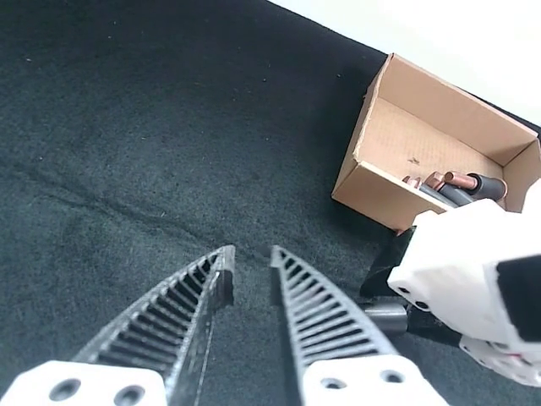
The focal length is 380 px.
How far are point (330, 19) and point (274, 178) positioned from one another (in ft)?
0.798

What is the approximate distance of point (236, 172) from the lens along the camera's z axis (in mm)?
223

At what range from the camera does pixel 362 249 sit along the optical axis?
222 millimetres

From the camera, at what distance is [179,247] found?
0.603 ft

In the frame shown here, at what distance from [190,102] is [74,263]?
0.402ft

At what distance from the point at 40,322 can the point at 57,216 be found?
48mm

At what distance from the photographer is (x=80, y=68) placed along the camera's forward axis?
22.8 centimetres

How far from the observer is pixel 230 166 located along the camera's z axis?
22.4 cm

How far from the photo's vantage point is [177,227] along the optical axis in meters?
0.189

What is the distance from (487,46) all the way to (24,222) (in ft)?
1.385

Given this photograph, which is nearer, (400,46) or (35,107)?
(35,107)

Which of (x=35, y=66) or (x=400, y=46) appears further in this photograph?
(x=400, y=46)

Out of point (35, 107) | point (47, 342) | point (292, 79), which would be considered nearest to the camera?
point (47, 342)

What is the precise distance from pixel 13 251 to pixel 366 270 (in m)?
0.170

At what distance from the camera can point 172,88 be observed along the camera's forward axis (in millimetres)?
244

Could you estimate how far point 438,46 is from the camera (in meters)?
0.393

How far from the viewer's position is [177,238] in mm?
186

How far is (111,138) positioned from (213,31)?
137 mm

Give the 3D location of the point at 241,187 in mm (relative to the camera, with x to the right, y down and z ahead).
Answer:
(-12, -6, 217)

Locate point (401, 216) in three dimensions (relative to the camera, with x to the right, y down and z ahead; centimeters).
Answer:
(8.5, 1.2, 23.4)

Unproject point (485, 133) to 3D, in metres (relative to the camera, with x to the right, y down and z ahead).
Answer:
(0.178, -0.051, 0.308)

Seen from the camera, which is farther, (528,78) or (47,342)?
(528,78)

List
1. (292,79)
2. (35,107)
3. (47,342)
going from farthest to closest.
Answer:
(292,79) > (35,107) > (47,342)
